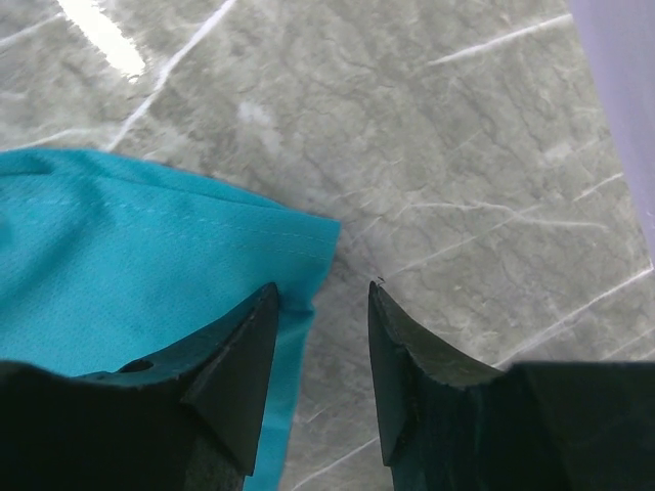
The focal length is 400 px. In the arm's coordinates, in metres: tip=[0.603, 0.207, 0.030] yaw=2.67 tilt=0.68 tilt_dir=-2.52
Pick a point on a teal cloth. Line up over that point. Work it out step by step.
Teal cloth: at (126, 253)
Going straight down, the gripper lands at: (315, 286)
Offset right in the picture ≈ -0.063 m
Offset up in the picture ≈ 0.021 m
Picture right, in the arm's axes = (cos(yaw), sin(yaw)) = (cos(2.67), sin(2.67)) = (-0.891, 0.454)
Picture up, in the arm's axes = (-sin(yaw), cos(yaw)) = (-0.454, -0.891)
Move = offset right · picture right + offset up · picture up = -0.063 · (-0.891, 0.454) + 0.021 · (-0.454, -0.891) = (0.047, -0.047) m
Goal = tip + move = (0.603, 0.207) + (0.047, -0.047) = (0.650, 0.160) m
Length of the move = √(0.047² + (-0.047)²) = 0.066 m
Lined up before the move (within 0.02 m)? 0.066 ≥ 0.02, so no
